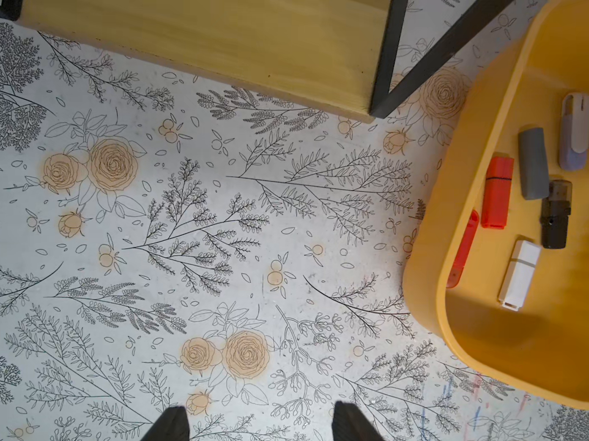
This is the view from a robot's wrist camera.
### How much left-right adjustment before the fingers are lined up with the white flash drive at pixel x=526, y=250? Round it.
23 cm right to line up with the white flash drive at pixel x=526, y=250.

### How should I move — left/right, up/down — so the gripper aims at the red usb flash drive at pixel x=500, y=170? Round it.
Approximately 20 cm right and 4 cm up.

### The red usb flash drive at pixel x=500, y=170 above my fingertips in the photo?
Yes.

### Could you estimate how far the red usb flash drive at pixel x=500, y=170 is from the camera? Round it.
About 23 cm from the camera.

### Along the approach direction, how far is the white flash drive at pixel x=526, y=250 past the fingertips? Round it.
Around 15 cm to go.

